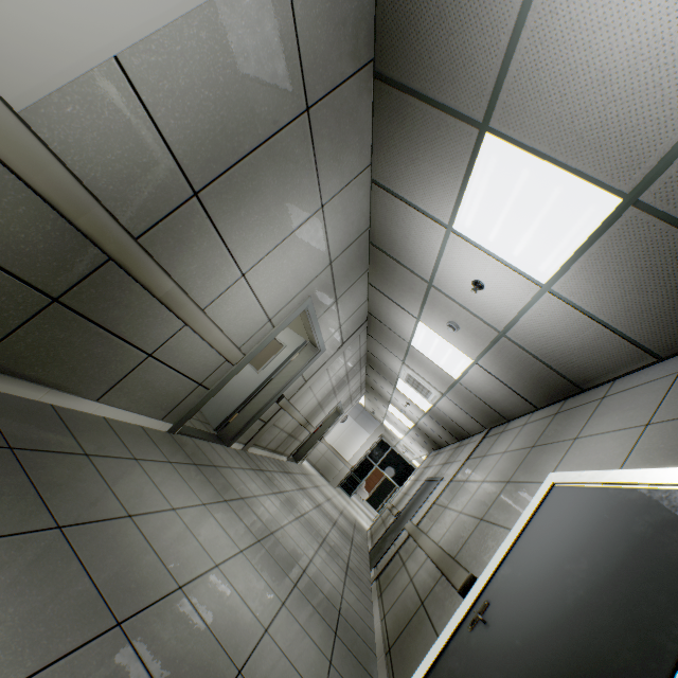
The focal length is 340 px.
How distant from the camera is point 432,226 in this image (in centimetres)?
337

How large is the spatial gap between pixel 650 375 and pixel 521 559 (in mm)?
1733

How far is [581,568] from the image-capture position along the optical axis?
5.87 ft

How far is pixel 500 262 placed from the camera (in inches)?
121

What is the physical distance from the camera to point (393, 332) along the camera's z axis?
6133 mm

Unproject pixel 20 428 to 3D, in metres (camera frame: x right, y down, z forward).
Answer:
(-1.73, 0.49, 1.85)

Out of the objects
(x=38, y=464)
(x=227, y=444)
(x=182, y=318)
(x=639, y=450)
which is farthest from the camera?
(x=227, y=444)

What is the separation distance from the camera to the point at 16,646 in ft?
3.40

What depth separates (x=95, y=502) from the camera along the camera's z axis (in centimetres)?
184

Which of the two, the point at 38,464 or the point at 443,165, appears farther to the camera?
the point at 443,165

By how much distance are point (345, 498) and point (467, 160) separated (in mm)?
14613

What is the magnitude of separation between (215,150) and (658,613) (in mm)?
3024

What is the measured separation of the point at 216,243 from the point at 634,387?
3477 millimetres

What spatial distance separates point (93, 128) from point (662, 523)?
3159mm

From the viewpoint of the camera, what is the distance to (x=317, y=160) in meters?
2.77

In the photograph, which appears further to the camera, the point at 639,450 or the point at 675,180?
the point at 639,450

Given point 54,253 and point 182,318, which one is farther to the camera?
point 182,318

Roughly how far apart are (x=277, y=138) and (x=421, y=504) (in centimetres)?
652

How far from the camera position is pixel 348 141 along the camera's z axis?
2902 mm

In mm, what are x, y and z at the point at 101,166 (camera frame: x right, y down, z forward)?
(-1160, -840, 1653)

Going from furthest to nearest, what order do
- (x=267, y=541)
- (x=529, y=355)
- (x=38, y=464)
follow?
(x=529, y=355) → (x=267, y=541) → (x=38, y=464)

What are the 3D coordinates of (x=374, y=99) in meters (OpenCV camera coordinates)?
(0.29, -1.96, 2.77)

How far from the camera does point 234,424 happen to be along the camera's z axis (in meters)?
5.26
